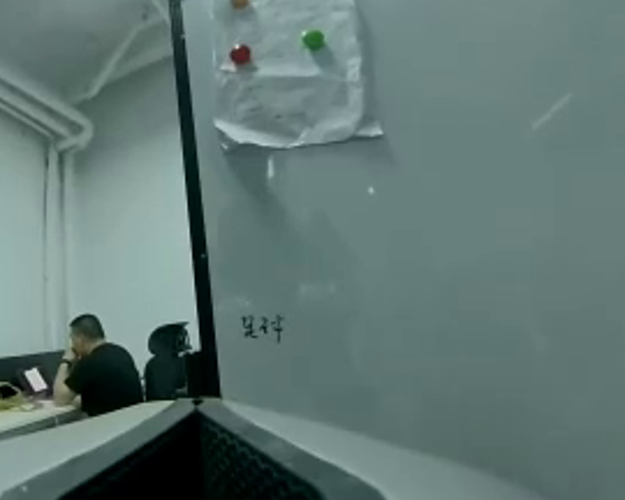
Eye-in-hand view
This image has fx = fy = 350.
<question>Please compare the spot at pixel (380, 373) and the spot at pixel (47, 373) and say which is nearer to the camera.</question>
<answer>spot at pixel (380, 373)</answer>
<question>Let me know the depth of the spot at pixel (482, 417). Report lengths in mm. Number only.</question>
<answer>372</answer>
<question>Which is nearer in depth, the spot at pixel (232, 63) or the spot at pixel (130, 304)?</question>
<answer>spot at pixel (232, 63)</answer>
<question>Find the depth of the spot at pixel (350, 234). Report lengths in mm. Number only.</question>
<answer>404</answer>
